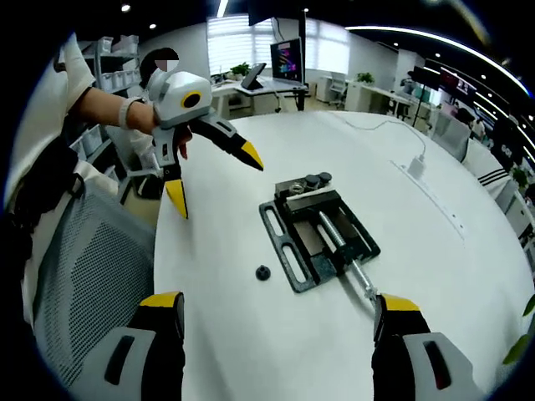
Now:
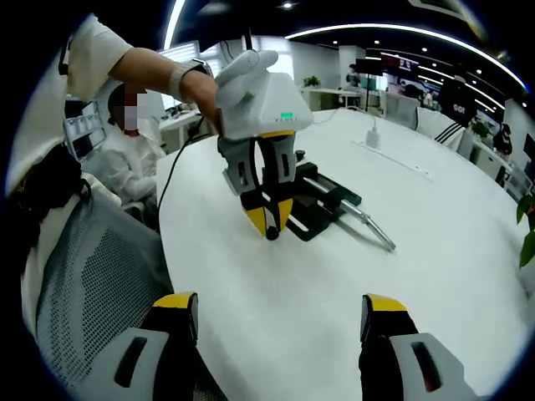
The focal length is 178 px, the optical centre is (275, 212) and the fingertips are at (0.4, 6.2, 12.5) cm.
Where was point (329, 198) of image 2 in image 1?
[339, 254]
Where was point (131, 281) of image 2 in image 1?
[122, 279]
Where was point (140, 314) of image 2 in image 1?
[126, 313]
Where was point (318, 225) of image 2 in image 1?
[317, 278]
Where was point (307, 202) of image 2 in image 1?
[312, 248]
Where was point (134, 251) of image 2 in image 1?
[127, 248]
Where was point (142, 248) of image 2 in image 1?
[136, 244]
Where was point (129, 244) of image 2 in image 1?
[122, 239]
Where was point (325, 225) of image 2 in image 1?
[326, 280]
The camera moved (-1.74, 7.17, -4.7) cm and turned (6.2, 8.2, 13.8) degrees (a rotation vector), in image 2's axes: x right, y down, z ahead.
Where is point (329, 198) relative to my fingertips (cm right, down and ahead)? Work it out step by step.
Match in image 1: (339, 254)
Lens distortion: small
Corrected for the turn = (339, 254) rotated by (-6.2, -8.2, -13.8) degrees = (323, 259)
Disparity in y = 259 - 198 = 61 px
Pixels from centre = 259 - 212 = 47 px
Depth = (focal length × move down - pixels from centre × move ahead) / disparity = (178 × 7.17 - 47 × (-4.7)) / 61 = (1276.26 - (-220.9)) / 61 = 1497.16 / 61 = 24.5 cm
Right of the camera ≈ 7.7 cm
Down from the camera ≈ -2.1 cm
From the fingertips = (right, down, depth) - fingertips = (7.7, -2.1, 24.5) - (0.4, 6.2, 12.5) = (7.3, -8.3, 12.0) cm
Between the fingers? no
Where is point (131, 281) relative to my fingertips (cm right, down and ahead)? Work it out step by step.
Match in image 1: (122, 279)
Lens distortion: too large to triangulate
Depth by eye ≈ 16.5 cm
Right of the camera ≈ -19.2 cm
Down from the camera ≈ 9.1 cm
From the fingertips = (right, down, depth) - fingertips = (-19.2, 9.1, 16.5) - (0.4, 6.2, 12.5) = (-19.6, 2.9, 4.0) cm
Between the fingers? no
